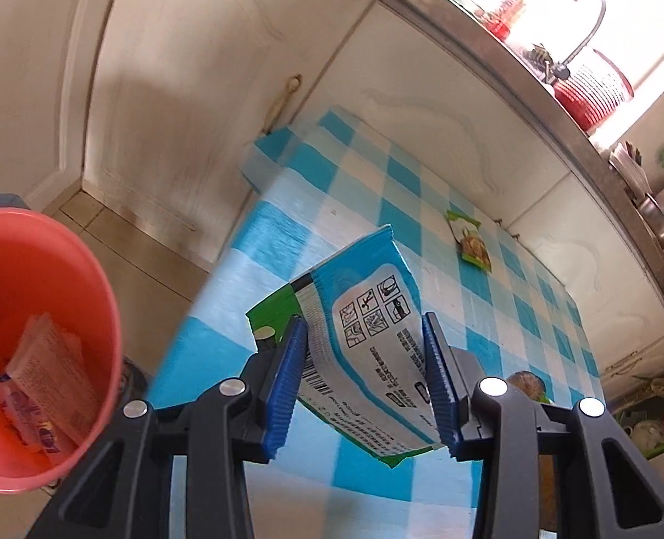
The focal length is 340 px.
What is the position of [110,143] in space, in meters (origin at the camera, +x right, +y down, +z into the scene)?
(-0.475, -0.248, 0.564)

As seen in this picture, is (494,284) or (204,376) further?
(494,284)

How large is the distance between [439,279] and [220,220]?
483 millimetres

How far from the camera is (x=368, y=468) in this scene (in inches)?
6.58

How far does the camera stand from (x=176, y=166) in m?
0.576

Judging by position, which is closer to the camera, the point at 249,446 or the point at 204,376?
the point at 249,446

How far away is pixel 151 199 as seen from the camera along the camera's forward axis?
25.73 inches

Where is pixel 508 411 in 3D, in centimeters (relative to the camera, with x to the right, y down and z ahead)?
(4.0, 3.5, 6.6)

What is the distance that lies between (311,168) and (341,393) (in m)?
0.238

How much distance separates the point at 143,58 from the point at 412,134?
47.5 centimetres

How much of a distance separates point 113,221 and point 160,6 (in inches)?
22.17

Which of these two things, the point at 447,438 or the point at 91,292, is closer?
the point at 447,438

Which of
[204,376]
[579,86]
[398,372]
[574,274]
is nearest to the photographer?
[398,372]

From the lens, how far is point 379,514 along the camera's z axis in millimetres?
151

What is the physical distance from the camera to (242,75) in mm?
433

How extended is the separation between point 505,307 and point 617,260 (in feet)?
1.387

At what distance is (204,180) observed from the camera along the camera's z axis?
0.588m

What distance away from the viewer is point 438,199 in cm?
43.6

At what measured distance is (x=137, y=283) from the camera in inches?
27.99

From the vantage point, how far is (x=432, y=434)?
11.3cm

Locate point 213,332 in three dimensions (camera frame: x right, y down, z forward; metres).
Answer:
(-0.063, 0.034, 0.169)

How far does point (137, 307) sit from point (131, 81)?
1.581ft

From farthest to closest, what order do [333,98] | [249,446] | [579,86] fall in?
[579,86] > [333,98] > [249,446]
